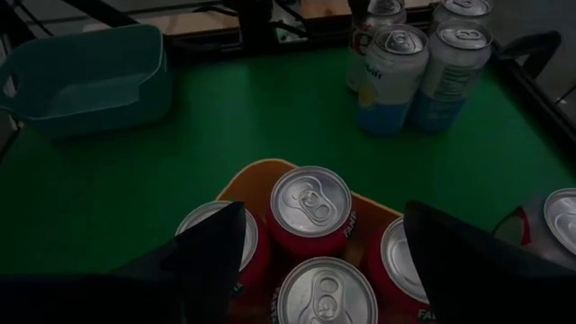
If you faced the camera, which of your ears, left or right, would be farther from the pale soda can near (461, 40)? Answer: right
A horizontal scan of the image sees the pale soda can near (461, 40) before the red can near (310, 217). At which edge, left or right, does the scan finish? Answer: left
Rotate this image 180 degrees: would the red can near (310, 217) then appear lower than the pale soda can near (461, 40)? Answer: no
